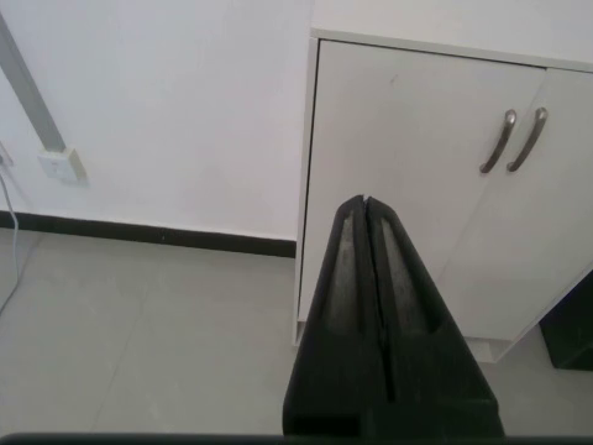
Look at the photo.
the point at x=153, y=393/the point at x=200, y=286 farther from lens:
The point at x=200, y=286.
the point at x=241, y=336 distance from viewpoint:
84.6 cm.
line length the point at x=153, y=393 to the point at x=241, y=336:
18.7 cm.
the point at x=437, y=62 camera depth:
34.8 cm.
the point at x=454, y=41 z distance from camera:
34.0 cm.
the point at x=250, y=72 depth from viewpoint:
64.1 cm.
